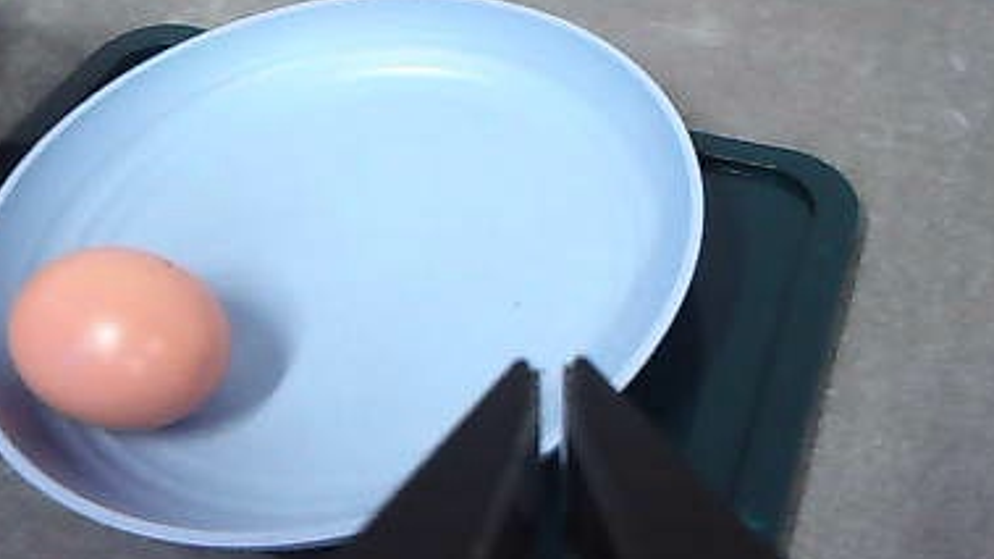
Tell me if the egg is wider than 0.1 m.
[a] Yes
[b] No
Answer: [b] No
